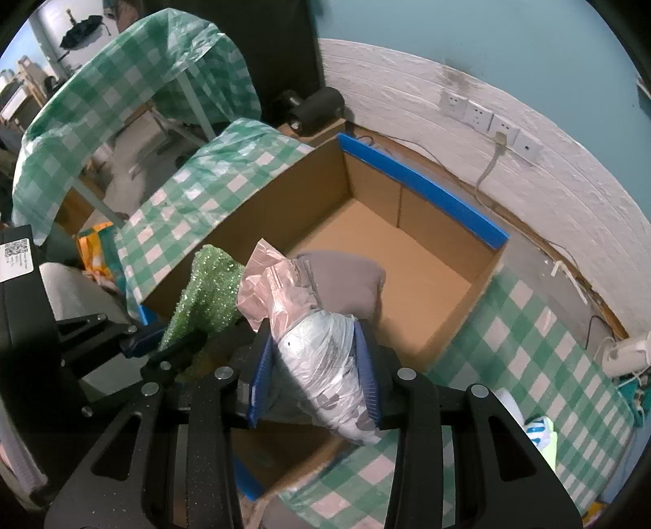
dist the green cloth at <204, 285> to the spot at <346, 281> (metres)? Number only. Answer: 0.157
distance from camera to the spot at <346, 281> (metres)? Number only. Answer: 0.274
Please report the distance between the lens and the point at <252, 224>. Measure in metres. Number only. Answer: 0.278
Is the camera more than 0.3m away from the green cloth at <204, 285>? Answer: No
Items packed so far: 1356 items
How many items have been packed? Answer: 1356 items have been packed so far.
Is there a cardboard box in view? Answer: Yes, there is an open cardboard box.
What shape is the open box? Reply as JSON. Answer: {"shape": "rectangular"}
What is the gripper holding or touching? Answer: It has a shiny silver and pink crinkled item between its jaws.
